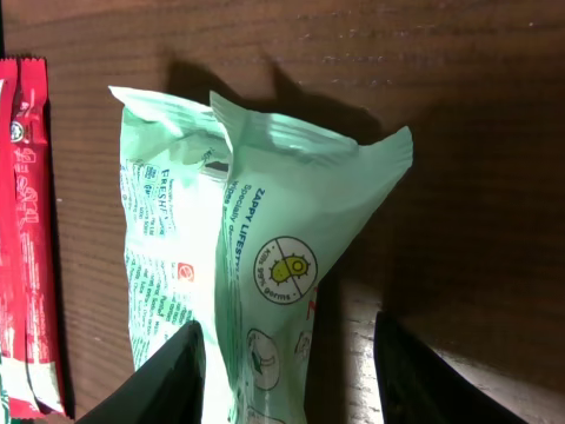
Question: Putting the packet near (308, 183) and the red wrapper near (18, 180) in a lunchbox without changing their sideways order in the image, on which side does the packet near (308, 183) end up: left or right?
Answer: Right

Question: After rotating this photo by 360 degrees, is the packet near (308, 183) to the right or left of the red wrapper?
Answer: Right

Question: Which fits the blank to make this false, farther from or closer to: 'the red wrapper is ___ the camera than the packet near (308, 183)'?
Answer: Closer to

